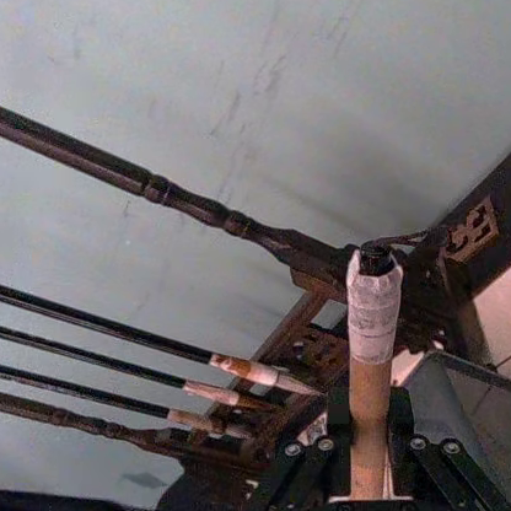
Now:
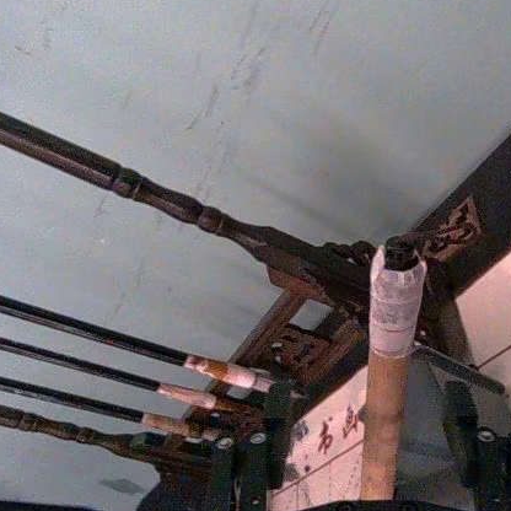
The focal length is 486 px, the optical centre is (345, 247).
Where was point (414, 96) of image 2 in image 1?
[432, 99]
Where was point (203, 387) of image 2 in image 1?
[226, 384]
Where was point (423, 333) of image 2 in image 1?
[441, 333]
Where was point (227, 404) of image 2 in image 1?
[250, 401]
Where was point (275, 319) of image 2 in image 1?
[297, 319]
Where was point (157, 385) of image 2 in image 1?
[183, 382]
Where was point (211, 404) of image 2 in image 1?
[234, 401]
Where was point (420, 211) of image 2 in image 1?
[438, 212]
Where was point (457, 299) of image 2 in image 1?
[475, 298]
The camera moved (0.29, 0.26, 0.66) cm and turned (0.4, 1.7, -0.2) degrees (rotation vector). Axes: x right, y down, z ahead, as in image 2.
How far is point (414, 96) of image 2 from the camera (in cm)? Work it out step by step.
In image 1: (432, 99)
Lens distortion: small
Without the rotation = (432, 99) rotated by (-0.4, -1.7, 0.2) degrees = (418, 104)
Disparity in y = 104 − 96 = 8 px, too small to triangulate
Depth ≈ 31.5 cm
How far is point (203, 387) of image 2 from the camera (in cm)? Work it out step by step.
In image 1: (226, 384)
Lens distortion: small
Without the rotation = (226, 384) rotated by (-0.4, -1.7, 0.2) degrees = (210, 388)
Disparity in x = 210 − 203 = 7 px, too small to triangulate
Depth ≈ 55.4 cm
